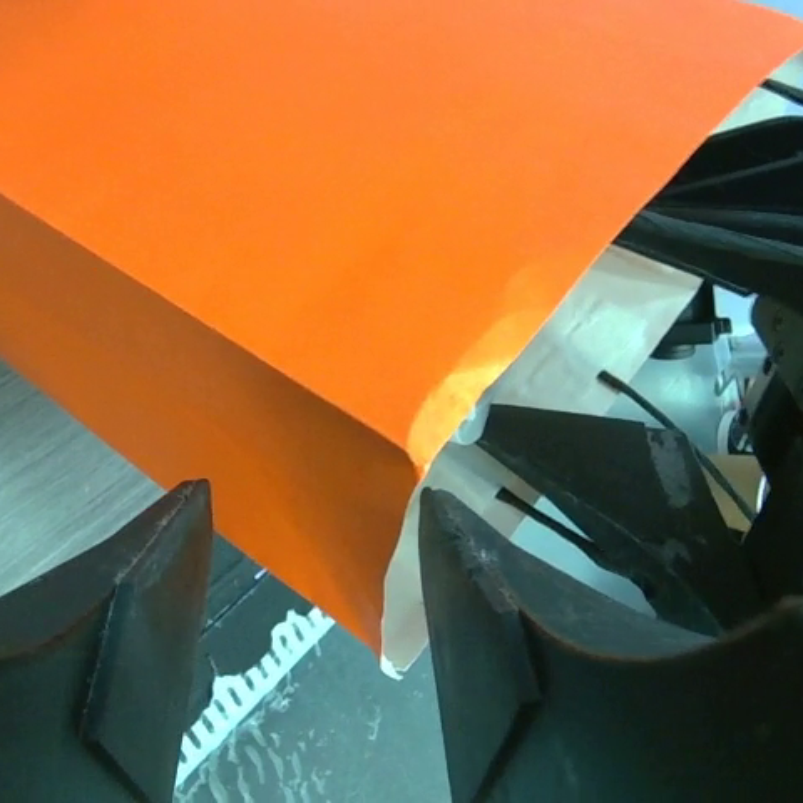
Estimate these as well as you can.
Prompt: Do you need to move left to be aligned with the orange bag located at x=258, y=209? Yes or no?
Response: Yes.

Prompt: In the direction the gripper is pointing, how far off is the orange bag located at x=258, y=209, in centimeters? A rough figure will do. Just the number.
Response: 5

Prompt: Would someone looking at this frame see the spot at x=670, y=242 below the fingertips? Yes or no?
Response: No.

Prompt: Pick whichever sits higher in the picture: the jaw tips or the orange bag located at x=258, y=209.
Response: The orange bag located at x=258, y=209.

